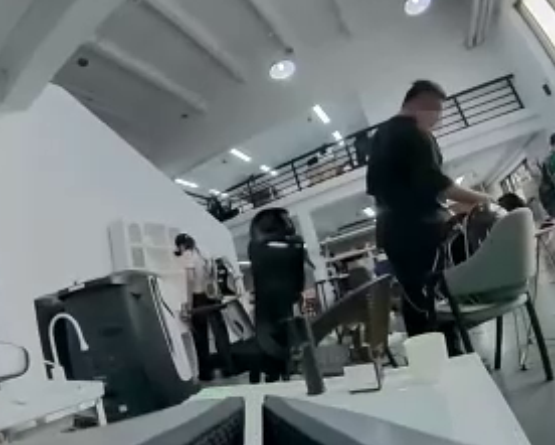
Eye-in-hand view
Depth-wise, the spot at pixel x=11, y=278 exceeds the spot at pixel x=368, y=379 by 0.9 m.
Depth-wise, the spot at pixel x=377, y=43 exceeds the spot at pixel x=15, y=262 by 4.4 m.
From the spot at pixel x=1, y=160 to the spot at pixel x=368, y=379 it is 2.3 m.
